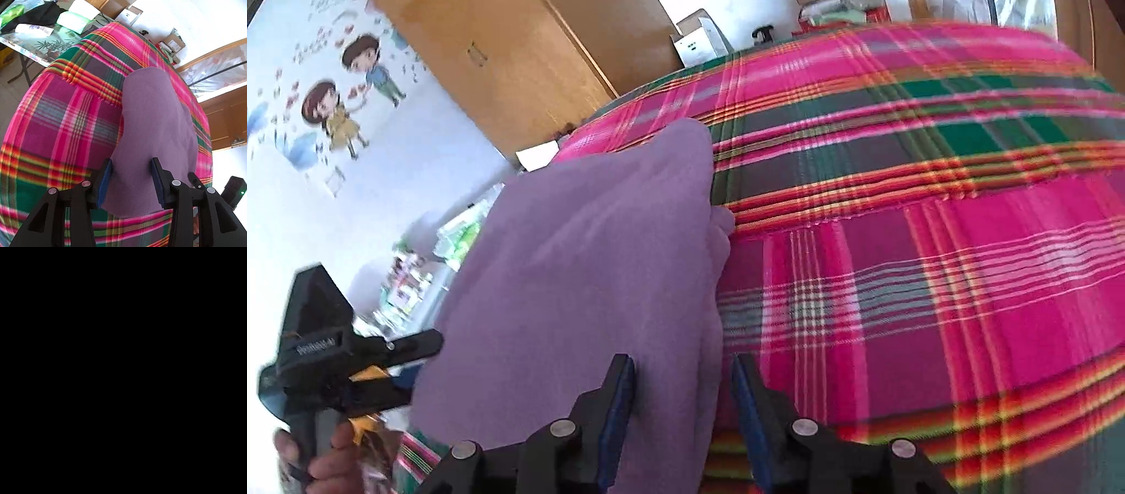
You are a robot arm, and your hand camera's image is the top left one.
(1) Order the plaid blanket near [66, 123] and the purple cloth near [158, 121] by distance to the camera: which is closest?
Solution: the plaid blanket
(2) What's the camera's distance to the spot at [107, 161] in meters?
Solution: about 0.103 m
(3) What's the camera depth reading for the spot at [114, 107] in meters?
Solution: about 0.153 m
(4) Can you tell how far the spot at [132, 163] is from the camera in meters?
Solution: about 0.109 m
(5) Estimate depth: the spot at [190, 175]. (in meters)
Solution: about 0.169 m
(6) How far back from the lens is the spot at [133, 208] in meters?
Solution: about 0.096 m
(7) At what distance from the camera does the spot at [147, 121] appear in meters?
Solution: about 0.127 m
